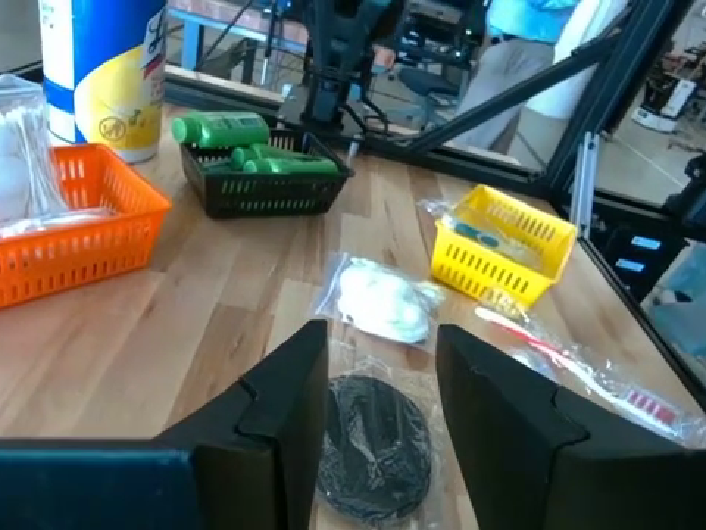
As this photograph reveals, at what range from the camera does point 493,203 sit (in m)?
0.530

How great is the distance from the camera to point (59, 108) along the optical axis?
0.437m

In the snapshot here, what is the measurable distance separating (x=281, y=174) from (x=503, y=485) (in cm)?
39.0

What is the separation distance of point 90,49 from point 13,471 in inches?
18.57

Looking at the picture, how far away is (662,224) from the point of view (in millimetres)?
737

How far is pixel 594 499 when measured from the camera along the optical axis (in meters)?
0.052

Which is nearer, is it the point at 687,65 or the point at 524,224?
the point at 524,224

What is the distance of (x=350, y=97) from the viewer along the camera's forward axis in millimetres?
698

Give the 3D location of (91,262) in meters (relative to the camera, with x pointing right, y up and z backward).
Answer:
(-0.176, 0.002, -0.314)

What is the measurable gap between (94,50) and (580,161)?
0.606m

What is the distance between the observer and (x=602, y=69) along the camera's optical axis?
0.631m

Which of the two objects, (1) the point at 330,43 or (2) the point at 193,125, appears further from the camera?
(1) the point at 330,43

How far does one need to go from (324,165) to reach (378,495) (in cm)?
32.0

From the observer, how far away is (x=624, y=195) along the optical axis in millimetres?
787

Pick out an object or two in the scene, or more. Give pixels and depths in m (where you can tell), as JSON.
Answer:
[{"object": "dark bin", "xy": [264, 186], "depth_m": 0.435}, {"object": "clear packet", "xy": [372, 440]}]

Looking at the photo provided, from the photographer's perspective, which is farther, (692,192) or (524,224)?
(692,192)

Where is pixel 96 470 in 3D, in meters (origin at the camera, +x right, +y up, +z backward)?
(-0.019, -0.015, -0.034)

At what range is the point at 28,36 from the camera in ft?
11.094
